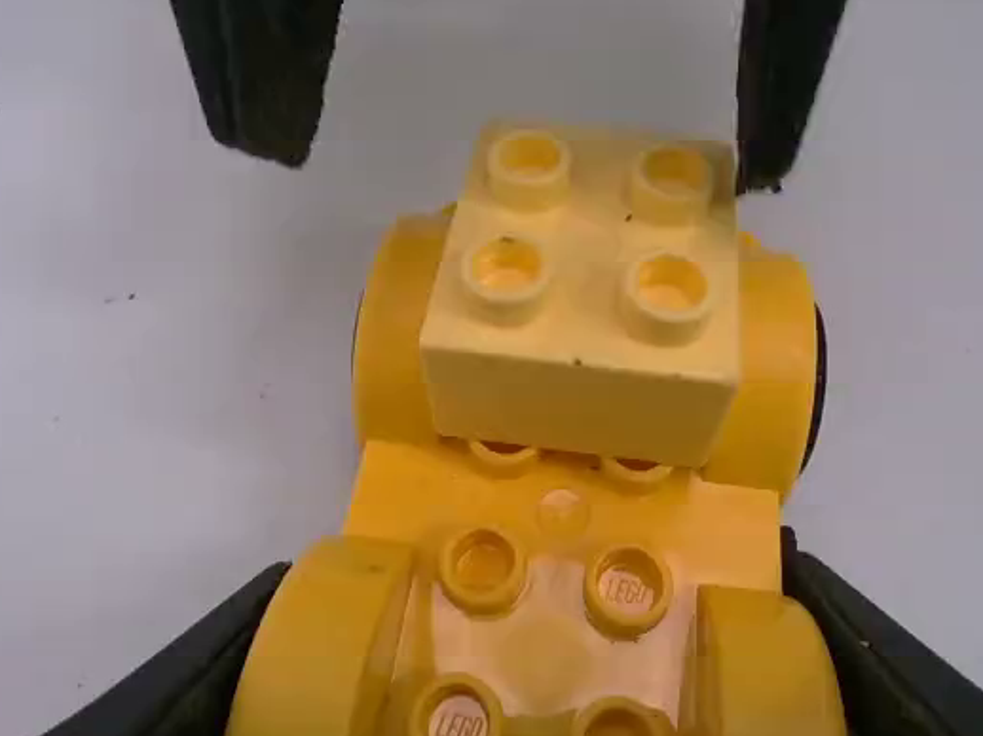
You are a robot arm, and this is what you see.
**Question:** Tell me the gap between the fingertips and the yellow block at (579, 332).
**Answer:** I estimate 0.039 m.

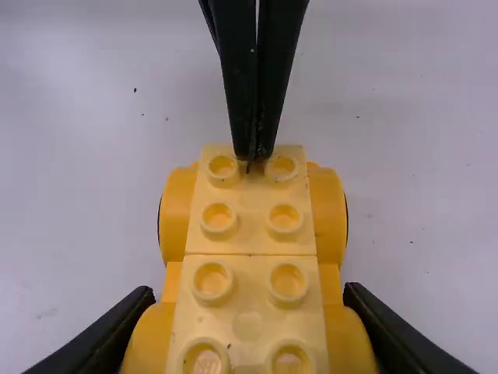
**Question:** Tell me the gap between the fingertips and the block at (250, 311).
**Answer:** I estimate 0.030 m.

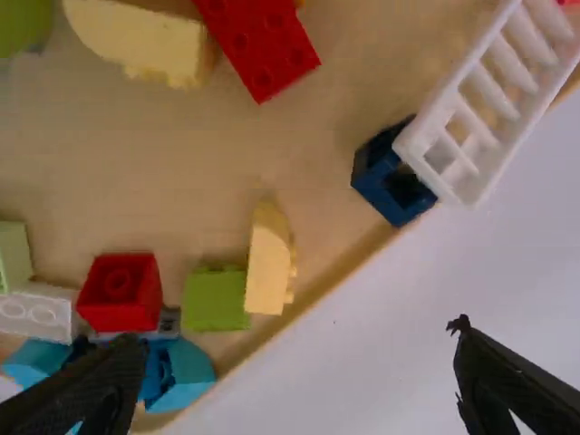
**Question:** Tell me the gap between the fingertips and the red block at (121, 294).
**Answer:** I estimate 0.123 m.

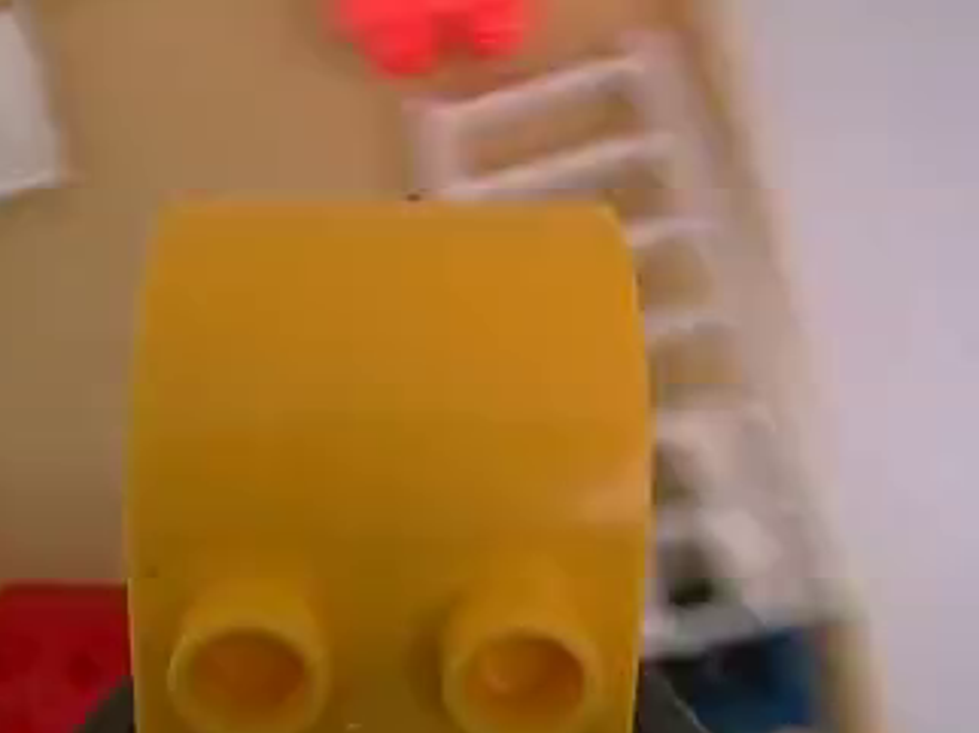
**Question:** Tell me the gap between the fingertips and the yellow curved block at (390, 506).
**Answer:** I estimate 0.028 m.

